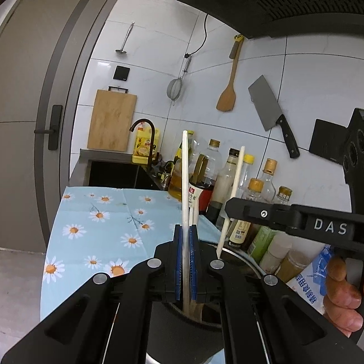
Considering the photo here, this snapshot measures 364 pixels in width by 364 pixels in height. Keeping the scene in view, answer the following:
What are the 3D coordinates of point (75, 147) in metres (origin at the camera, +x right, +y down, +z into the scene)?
(-0.661, -0.214, 0.911)

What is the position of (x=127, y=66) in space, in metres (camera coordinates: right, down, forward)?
(-0.336, -0.709, 0.852)

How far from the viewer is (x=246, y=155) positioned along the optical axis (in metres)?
0.451

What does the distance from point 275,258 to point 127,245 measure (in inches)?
13.41

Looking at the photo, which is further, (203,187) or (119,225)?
(203,187)

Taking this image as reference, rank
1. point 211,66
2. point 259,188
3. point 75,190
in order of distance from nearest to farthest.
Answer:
point 259,188
point 75,190
point 211,66

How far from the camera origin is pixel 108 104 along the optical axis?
0.892 m

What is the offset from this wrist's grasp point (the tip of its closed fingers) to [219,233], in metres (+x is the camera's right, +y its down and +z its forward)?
(0.108, 0.116, 0.369)

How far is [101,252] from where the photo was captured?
0.312 meters

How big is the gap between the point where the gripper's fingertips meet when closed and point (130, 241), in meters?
0.295

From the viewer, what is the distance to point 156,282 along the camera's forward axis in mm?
72

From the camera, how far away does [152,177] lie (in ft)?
2.808

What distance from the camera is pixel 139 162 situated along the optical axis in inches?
41.34

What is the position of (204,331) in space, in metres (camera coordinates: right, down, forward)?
(0.014, 0.093, 0.078)

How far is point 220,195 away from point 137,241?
28.3 centimetres

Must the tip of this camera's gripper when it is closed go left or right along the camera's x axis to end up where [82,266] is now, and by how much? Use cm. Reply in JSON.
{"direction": "left", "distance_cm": 19.3}

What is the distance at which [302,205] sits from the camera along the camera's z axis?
3.22 inches

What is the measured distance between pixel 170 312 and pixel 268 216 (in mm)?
97

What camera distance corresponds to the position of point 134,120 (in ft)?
3.330

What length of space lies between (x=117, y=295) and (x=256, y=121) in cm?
55.6

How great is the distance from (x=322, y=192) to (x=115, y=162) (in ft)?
3.255

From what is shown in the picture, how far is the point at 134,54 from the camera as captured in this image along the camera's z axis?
0.830m

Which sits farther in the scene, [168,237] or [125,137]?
[125,137]

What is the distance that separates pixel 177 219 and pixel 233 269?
18.39 inches

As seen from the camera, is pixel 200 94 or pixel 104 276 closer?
pixel 104 276

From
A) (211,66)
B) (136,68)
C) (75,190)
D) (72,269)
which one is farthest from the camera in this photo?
(136,68)

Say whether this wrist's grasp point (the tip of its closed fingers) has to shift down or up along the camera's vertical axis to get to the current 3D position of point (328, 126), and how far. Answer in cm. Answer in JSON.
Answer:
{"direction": "up", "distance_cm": 17.2}
